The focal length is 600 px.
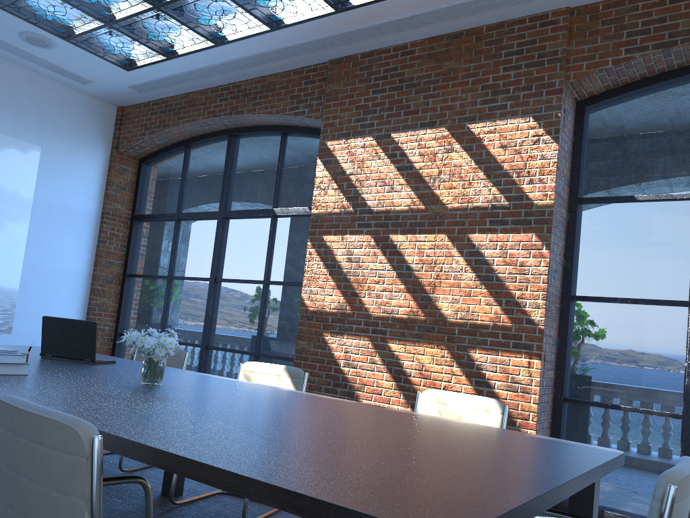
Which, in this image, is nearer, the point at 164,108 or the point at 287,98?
the point at 287,98

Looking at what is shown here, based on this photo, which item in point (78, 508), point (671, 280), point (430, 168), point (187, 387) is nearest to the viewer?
point (78, 508)

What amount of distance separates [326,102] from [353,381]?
2854 millimetres

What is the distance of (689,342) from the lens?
12.1 feet

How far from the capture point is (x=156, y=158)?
27.5 feet

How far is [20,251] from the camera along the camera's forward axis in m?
7.34

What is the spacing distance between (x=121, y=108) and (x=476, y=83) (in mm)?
5301

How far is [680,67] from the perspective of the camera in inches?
183

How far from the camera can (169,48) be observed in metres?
6.40

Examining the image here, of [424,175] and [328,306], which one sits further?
[328,306]

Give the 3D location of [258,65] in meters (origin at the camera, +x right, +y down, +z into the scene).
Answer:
(-0.95, -2.37, 6.53)

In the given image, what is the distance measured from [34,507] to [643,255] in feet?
14.9

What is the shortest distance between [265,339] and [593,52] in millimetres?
4336

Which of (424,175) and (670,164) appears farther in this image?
(424,175)

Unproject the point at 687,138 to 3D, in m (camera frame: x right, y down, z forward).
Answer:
(2.65, -1.11, 4.62)

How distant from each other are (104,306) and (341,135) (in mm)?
4337

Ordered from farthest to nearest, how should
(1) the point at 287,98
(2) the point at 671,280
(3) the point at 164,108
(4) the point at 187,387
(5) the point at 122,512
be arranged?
(3) the point at 164,108 → (1) the point at 287,98 → (2) the point at 671,280 → (5) the point at 122,512 → (4) the point at 187,387

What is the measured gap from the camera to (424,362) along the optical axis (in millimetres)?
5109

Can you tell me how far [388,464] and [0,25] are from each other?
6.66m

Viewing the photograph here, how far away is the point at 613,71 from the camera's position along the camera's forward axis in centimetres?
465

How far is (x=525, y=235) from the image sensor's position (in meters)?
4.76

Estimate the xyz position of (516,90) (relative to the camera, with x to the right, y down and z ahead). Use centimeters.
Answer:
(143, -160, 497)

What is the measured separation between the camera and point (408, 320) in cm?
526
